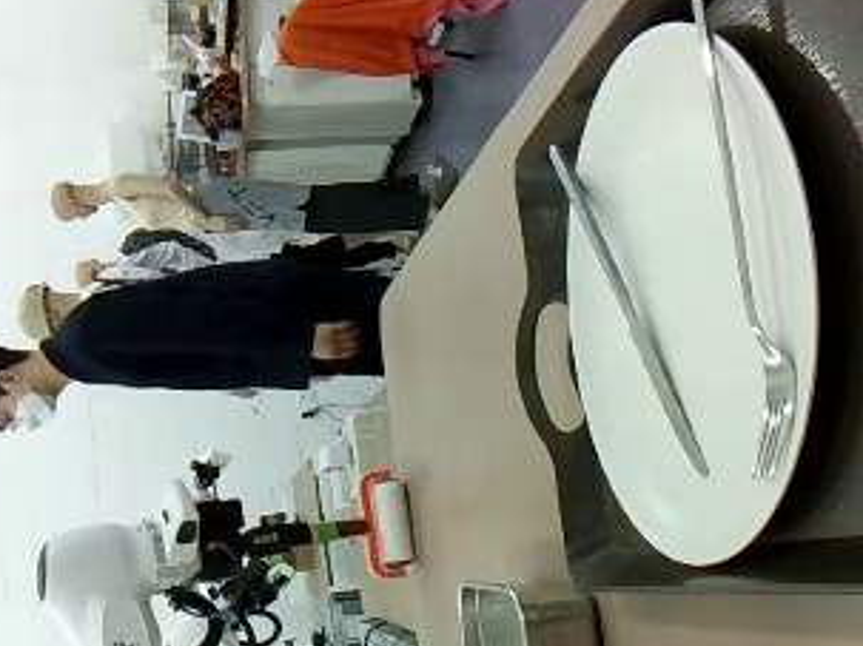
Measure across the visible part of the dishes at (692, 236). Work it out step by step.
Physical span ≈ 25.4 cm
Edges: (692, 27), (692, 562)
Span in pixels = 562 − 27 = 535 px
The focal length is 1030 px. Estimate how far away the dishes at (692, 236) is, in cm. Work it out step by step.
Depth = focal length × physical span / span in pixels = 1030 × 25.4 / 535 = 48.9 cm
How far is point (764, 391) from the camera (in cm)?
43.3
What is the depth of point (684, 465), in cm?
51.3
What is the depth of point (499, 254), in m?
0.83
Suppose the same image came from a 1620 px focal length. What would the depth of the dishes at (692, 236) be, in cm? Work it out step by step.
Depth = focal length × physical span / span in pixels = 1620 × 25.4 / 535 = 76.9 cm
